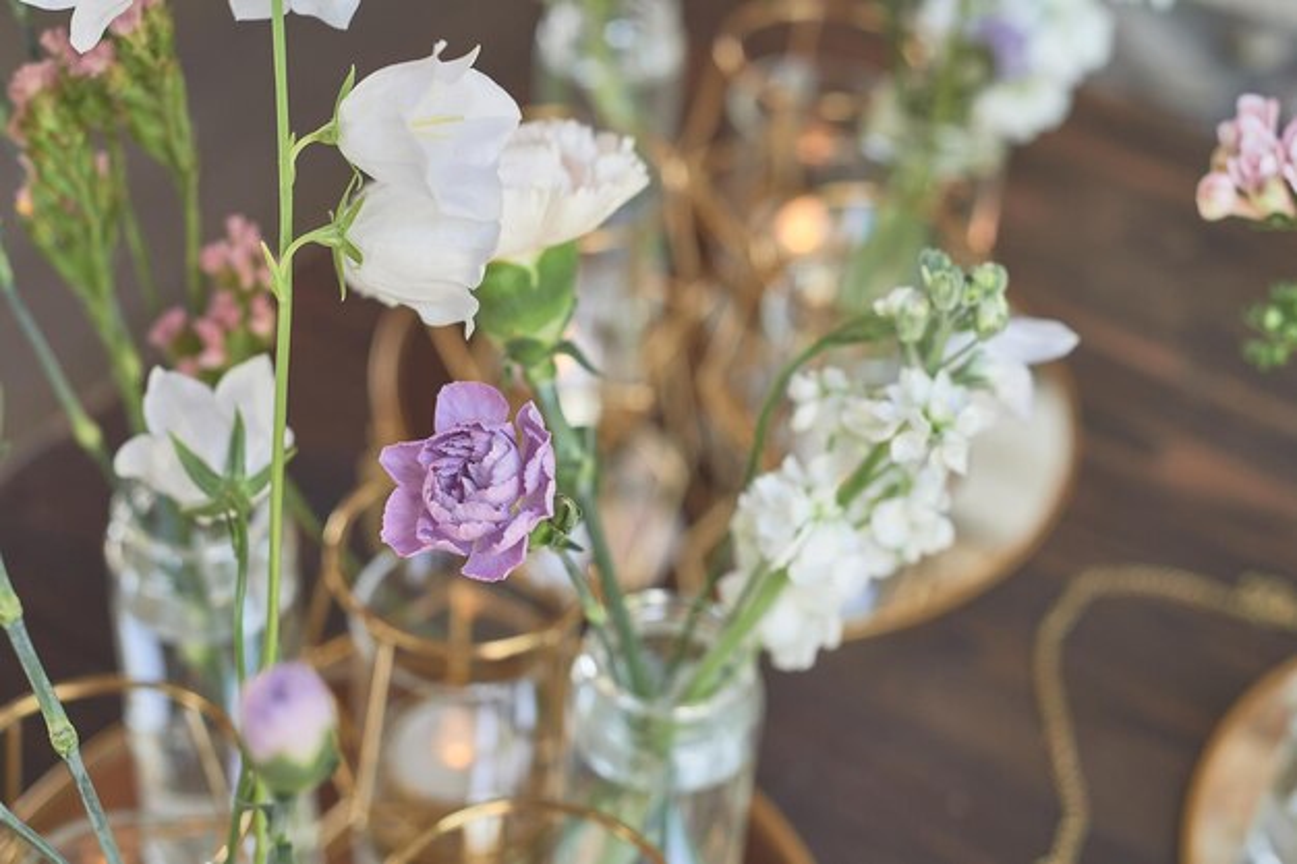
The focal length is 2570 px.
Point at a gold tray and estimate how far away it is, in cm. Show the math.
Position in the image: (991, 512)
Endpoints: (850, 639), (1078, 400)
Size in the image = sqrt((1078 - 850)^2 + (639 - 400)^2) = 330 px
Actual size ≈ 13.0 cm
Depth = focal length * actual size / size in the image = 2570 * 13.0 / 330 = 101.2 cm
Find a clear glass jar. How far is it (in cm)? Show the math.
Position in the image: (183, 626)
Endpoints: (166, 813), (191, 523)
Size in the image = sqrt((191 - 166)^2 + (813 - 523)^2) = 291 px
Actual size ≈ 9.1 cm
Depth = focal length * actual size / size in the image = 2570 * 9.1 / 291 = 80.4 cm
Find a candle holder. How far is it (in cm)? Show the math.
Position in the image: (440, 682)
Endpoints: (386, 487), (460, 807)
Size in the image = sqrt((460 - 386)^2 + (807 - 487)^2) = 328 px
Actual size ≈ 10.7 cm
Depth = focal length * actual size / size in the image = 2570 * 10.7 / 328 = 83.8 cm
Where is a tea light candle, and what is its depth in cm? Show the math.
Position in the image: (456, 753)
Endpoints: (384, 746), (531, 761)
Size in the image = sqrt((531 - 384)^2 + (761 - 746)^2) = 148 px
Actual size ≈ 4.9 cm
Depth = focal length * actual size / size in the image = 2570 * 4.9 / 148 = 85.1 cm
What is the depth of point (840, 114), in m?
1.139
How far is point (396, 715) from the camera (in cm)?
83.6
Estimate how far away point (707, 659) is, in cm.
74.4
